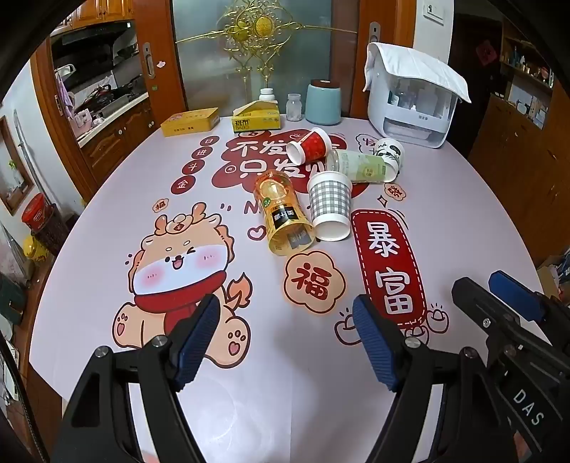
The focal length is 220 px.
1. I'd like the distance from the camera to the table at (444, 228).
About 340 mm
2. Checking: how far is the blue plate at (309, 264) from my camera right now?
This photo doesn't show any blue plate.
